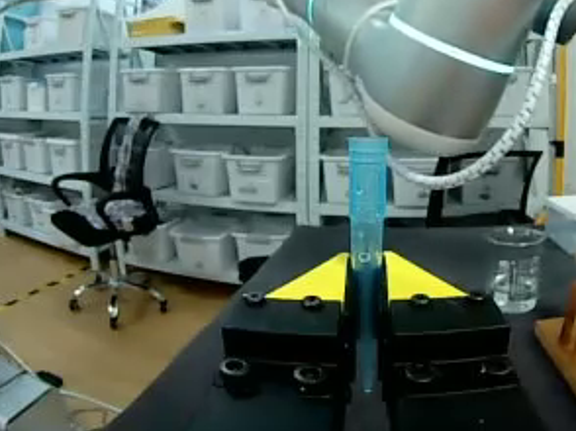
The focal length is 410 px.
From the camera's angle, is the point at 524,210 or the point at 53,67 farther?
the point at 53,67

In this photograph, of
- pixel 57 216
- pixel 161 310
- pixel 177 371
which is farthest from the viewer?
pixel 161 310

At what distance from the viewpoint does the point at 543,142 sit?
1.80m

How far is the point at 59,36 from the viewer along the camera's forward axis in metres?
2.23

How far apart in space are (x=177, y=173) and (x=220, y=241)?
0.42 metres

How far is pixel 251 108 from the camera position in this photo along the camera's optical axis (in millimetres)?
1982

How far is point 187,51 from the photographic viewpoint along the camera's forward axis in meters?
2.36

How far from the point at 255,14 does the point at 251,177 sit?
32.03 inches

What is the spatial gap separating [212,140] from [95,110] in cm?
80.1

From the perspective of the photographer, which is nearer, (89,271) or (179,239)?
(179,239)

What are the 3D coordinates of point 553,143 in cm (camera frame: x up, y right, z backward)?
(26.6, 116.1, -153.5)

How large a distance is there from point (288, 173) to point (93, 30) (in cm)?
149.4

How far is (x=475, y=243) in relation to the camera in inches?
24.27

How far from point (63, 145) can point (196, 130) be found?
35.80 inches

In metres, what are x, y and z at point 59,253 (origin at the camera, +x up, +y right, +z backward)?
(-0.371, -1.641, -2.661)

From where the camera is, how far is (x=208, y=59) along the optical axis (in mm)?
2413

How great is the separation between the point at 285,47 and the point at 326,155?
2.244 ft

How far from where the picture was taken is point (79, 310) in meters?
1.92

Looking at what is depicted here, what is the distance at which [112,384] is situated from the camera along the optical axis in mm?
1382

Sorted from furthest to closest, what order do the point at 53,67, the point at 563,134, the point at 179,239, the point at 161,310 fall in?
the point at 53,67, the point at 179,239, the point at 161,310, the point at 563,134

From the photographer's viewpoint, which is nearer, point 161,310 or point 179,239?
point 161,310

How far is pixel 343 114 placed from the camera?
1.86 metres

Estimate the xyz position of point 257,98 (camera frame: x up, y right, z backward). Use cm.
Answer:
(55.7, -15.5, -195.3)
